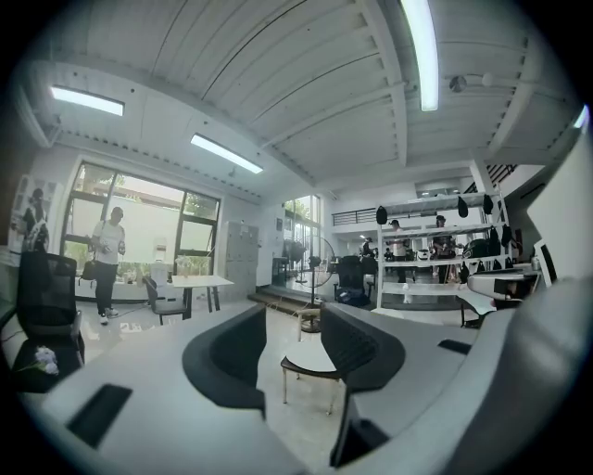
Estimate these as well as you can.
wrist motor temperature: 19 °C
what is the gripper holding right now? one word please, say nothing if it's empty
nothing
What is the distance between the camera and the spot at column 305, row 357? (Unit: m) Round it.
0.8
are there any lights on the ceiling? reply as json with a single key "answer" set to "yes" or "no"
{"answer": "yes"}
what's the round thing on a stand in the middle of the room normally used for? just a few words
blowing air to cool people
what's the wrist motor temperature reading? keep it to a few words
19 °c
